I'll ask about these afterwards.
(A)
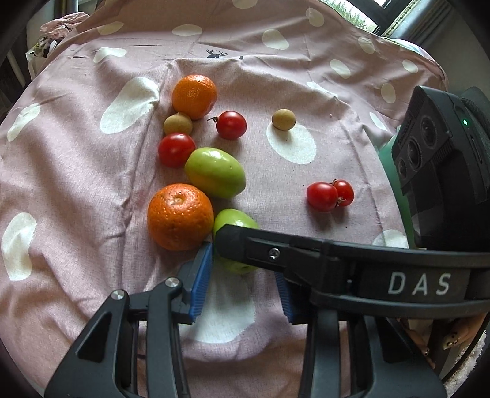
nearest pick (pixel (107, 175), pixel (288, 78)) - pixel (107, 175)
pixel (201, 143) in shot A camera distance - 16.6 cm
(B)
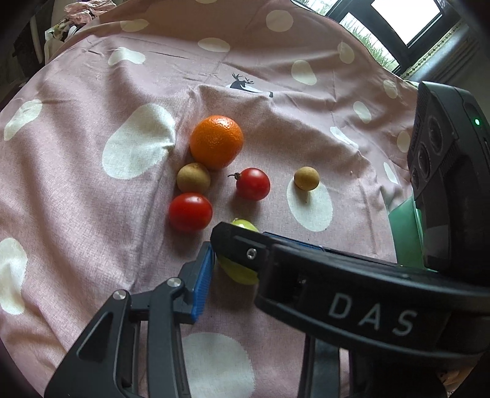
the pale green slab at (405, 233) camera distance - 18.1 cm
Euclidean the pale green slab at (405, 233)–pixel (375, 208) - 5.7 cm
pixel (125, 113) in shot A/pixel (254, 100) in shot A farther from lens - pixel (254, 100) in shot A
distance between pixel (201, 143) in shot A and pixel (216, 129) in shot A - 2.5 cm
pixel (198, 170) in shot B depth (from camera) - 13.2 cm
